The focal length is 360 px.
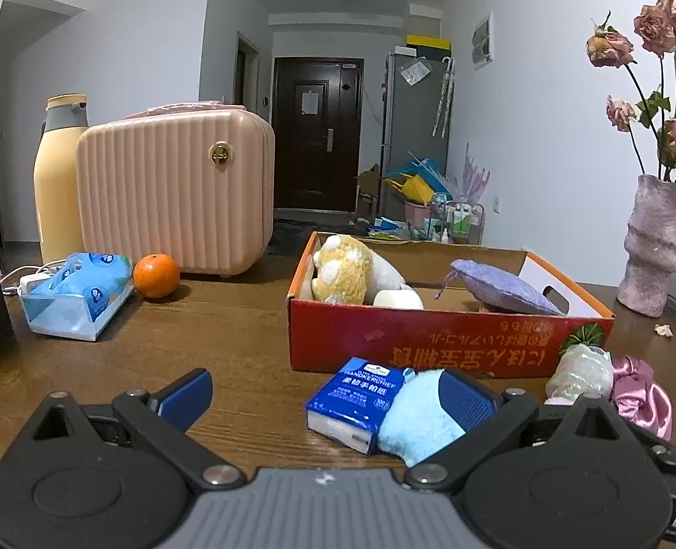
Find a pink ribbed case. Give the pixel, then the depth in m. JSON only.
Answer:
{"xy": [177, 190], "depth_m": 0.434}

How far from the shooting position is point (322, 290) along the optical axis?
1.160 ft

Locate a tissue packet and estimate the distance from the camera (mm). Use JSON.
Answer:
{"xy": [77, 294], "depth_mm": 293}

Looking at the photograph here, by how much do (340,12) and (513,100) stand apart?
3.28 meters

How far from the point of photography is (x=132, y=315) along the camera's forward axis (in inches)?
14.62

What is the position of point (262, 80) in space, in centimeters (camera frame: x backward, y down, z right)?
(-384.3, -240.1, -90.3)

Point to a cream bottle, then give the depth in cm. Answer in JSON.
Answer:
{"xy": [57, 180], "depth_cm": 44.1}

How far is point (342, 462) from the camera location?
0.700 ft

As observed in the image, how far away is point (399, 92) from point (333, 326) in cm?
289.5

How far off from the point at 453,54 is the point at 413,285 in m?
2.89

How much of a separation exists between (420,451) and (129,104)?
122.95 inches

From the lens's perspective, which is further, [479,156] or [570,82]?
[479,156]

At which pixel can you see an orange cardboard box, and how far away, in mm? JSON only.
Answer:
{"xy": [423, 343], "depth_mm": 290}

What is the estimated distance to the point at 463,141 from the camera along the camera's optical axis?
237.3 cm

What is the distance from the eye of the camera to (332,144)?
4531mm

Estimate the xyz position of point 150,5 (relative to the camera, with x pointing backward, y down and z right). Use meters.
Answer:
(-1.984, -2.239, -1.509)

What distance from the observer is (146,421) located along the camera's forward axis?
7.4 cm

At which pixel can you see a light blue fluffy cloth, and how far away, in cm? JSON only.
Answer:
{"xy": [417, 418], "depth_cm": 21.5}

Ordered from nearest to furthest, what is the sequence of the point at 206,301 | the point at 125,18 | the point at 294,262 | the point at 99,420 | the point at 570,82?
the point at 99,420 < the point at 206,301 < the point at 294,262 < the point at 570,82 < the point at 125,18

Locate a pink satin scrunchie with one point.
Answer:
[642, 393]

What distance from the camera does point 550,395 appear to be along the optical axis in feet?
0.86

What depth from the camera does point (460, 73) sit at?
235.5 cm

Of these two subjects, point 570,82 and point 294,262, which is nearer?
point 294,262
